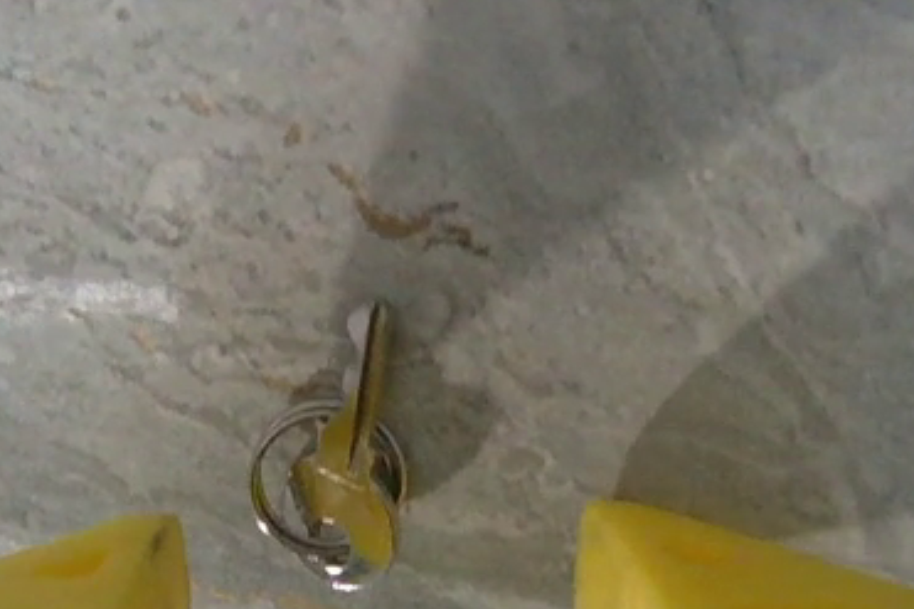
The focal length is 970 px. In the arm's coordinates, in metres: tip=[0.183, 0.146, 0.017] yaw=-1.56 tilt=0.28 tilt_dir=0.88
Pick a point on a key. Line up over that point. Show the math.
Key: pixel (355, 437)
Going straight down, the gripper lands at: (388, 543)
Offset right in the picture ~ -0.003 m
Offset up in the picture ~ 0.011 m
Picture right, in the arm's axes = (cos(yaw), sin(yaw)) = (cos(-1.56), sin(-1.56)) = (0.011, -1.000)
Picture up, in the arm's axes = (-sin(yaw), cos(yaw)) = (1.000, 0.011)
Move = offset right * picture right + offset up * picture up = -0.003 * (0.011, -1.000) + 0.011 * (1.000, 0.011) = (0.011, 0.003) m
New position = tip + move = (0.183, 0.146) + (0.011, 0.003) = (0.194, 0.149) m
Distance to move = sqrt(0.011**2 + 0.003**2) = 0.011 m
Lined up before moving (within 0.02 m)? 0.011 < 0.02, so yes
